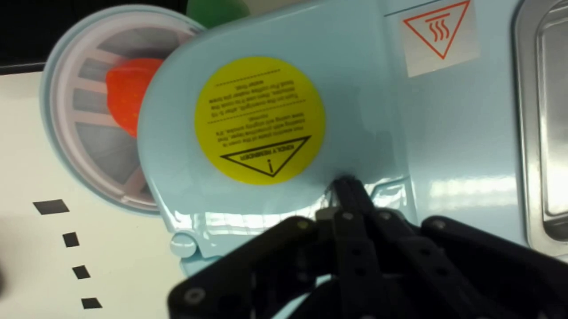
To fit around the round yellow sticker, the fingers should spread 6.4 cm.
Along the camera's viewing axis, the round yellow sticker is 15.9 cm out.
